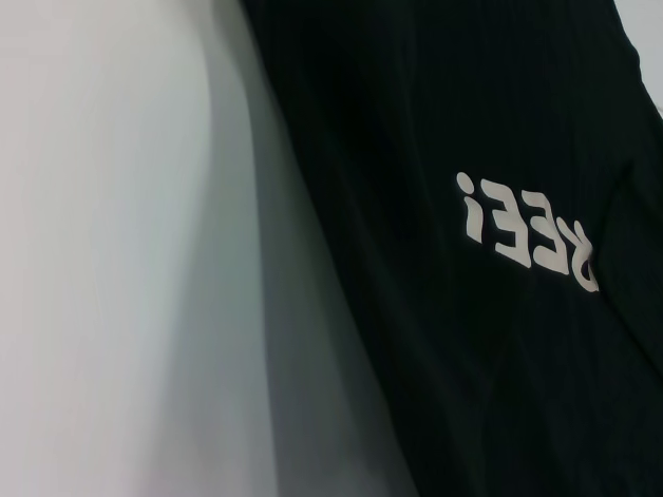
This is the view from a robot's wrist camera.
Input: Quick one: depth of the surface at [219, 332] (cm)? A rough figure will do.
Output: around 22 centimeters
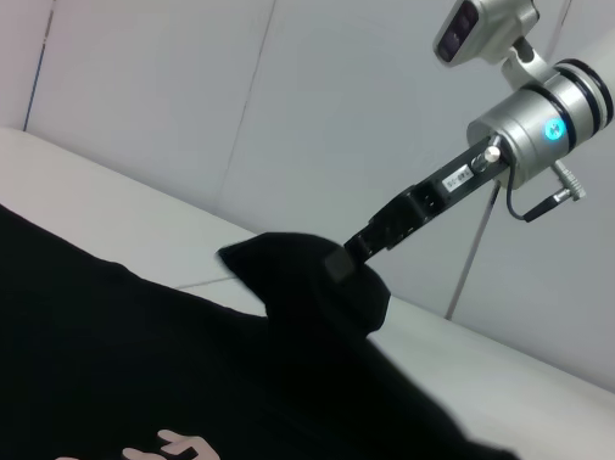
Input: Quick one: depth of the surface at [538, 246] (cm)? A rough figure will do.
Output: around 89 centimeters
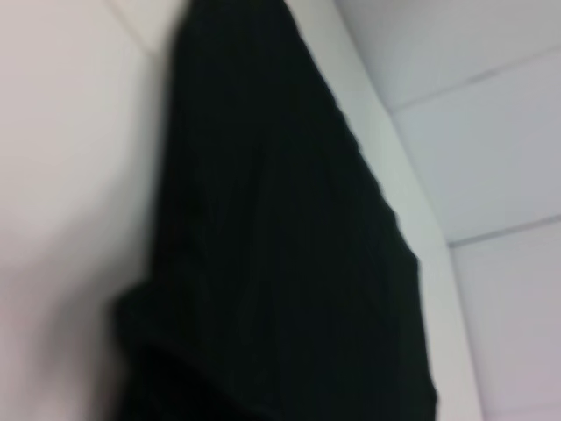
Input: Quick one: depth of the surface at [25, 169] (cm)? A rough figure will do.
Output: around 20 centimeters
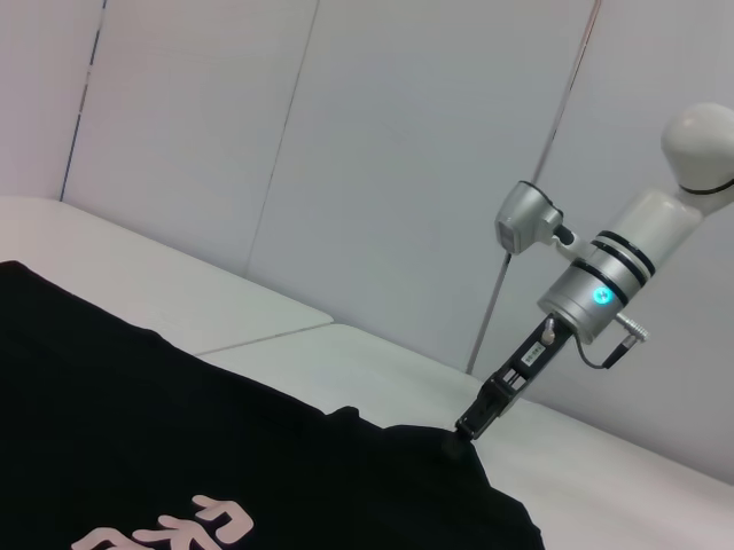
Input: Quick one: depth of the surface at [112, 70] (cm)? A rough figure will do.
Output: around 113 centimeters
